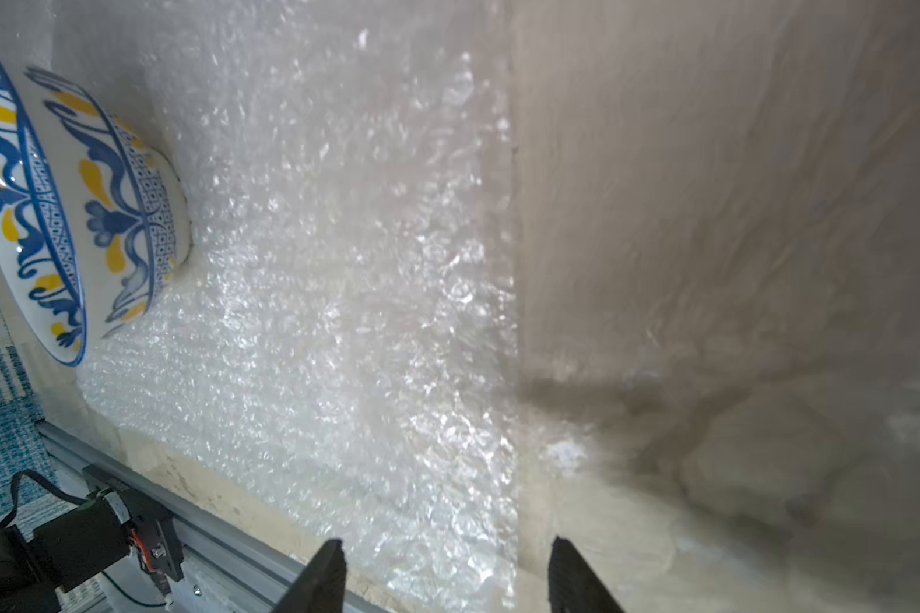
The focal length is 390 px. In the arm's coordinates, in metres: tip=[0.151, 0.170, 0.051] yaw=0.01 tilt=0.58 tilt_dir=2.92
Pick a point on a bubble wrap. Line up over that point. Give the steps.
Bubble wrap: at (316, 363)
Spot straight below the gripper: (517, 471)
Gap right in the picture ≈ -0.094 m
Gap up in the picture ≈ 0.015 m
Picture right, in the arm's axes = (cos(yaw), sin(yaw)) = (cos(0.01), sin(0.01)) = (1.000, 0.010)
Picture up, in the arm's axes = (-sin(yaw), cos(yaw)) = (-0.010, 1.000)
Move = gap right × picture right + gap up × picture up = -0.094 × (1.000, 0.010) + 0.015 × (-0.010, 1.000) = (-0.094, 0.014) m
New position = tip + move = (0.151, 0.170) + (-0.094, 0.014) = (0.057, 0.184) m
Distance to move = √((-0.094)² + 0.014²) = 0.095 m
Lined up to begin with (within 0.02 m)? 0.095 ≥ 0.02, so no
